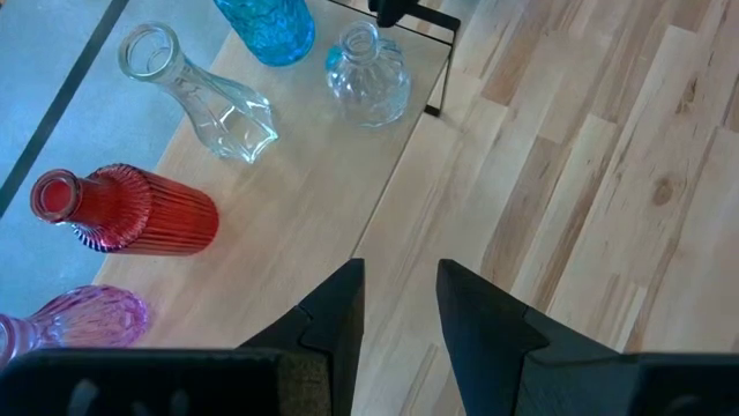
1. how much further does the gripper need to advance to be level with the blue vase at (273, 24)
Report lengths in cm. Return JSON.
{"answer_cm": 22.2}
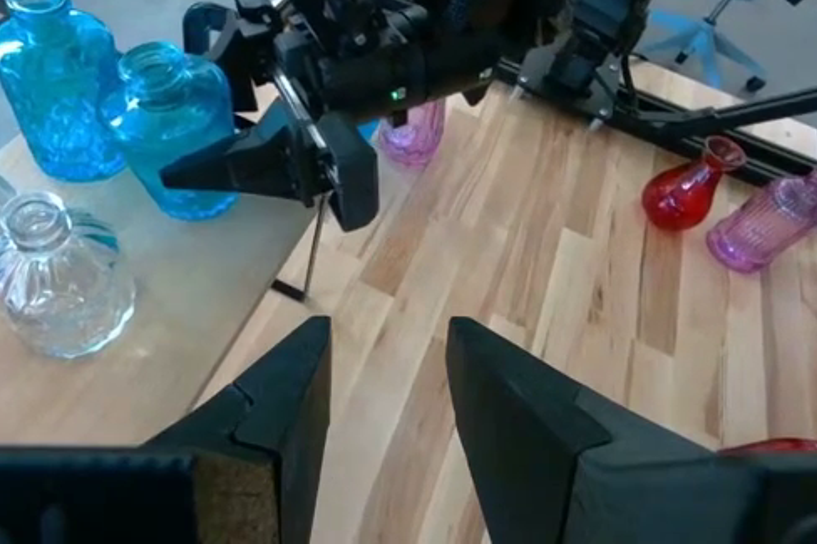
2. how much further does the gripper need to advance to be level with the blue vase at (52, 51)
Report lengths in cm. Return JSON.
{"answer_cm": 20.1}
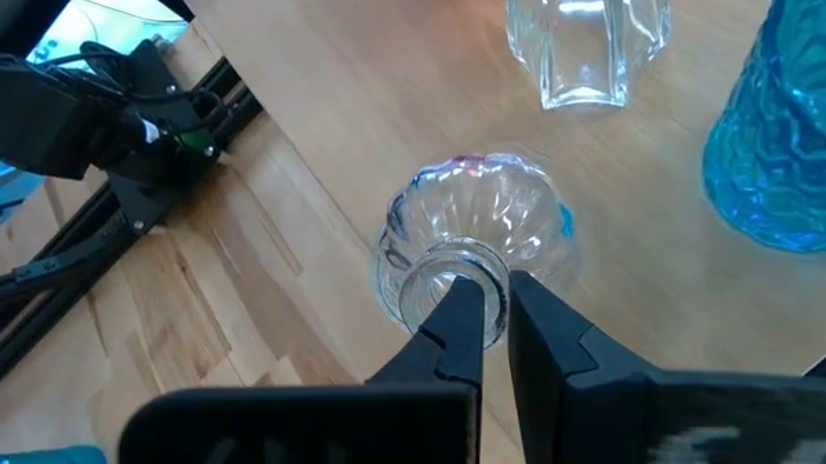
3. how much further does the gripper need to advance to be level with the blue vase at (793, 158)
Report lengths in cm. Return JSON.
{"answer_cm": 1.0}
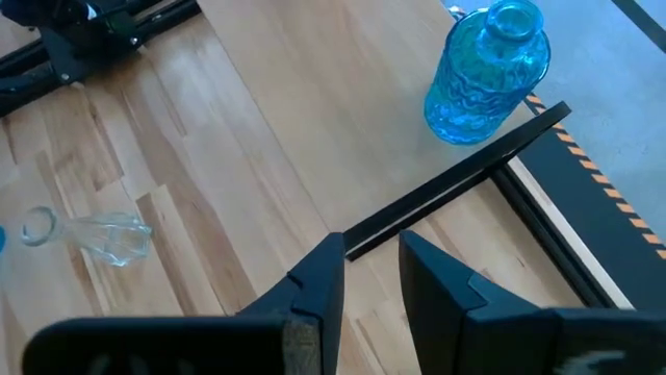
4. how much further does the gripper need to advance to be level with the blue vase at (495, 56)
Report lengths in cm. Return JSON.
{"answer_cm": 11.0}
